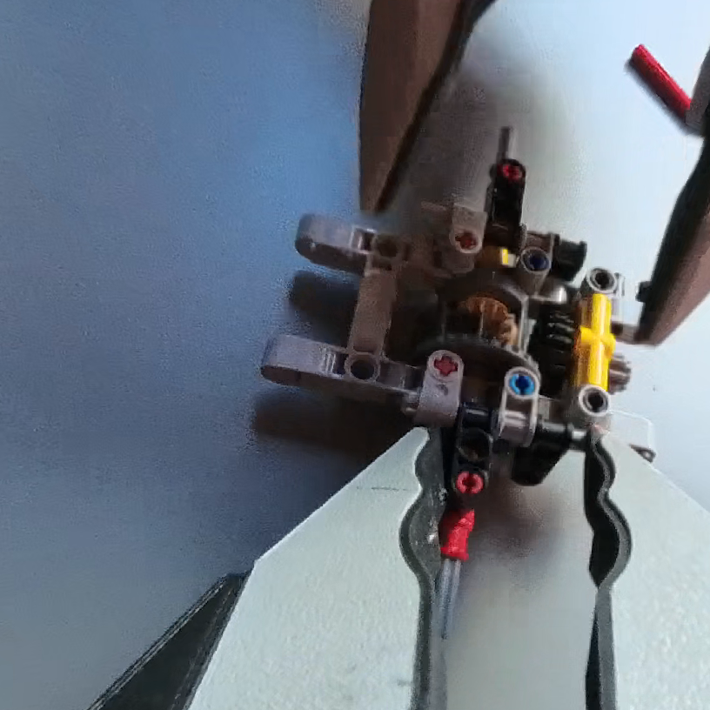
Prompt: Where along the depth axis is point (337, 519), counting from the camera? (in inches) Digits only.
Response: 4.2

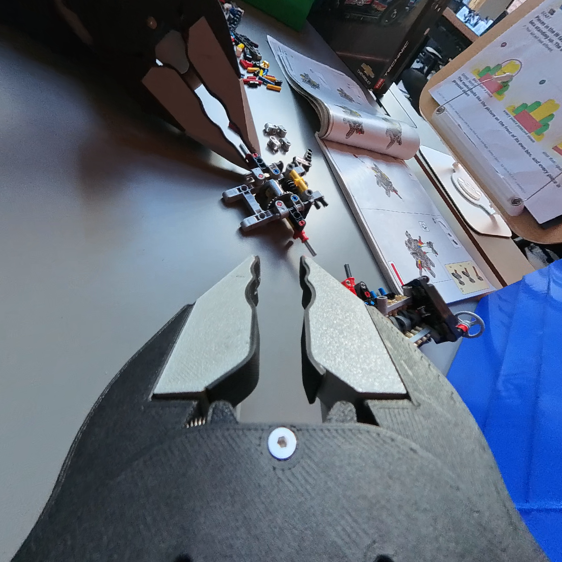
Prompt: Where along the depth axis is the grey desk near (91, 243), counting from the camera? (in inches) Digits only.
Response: 5.9

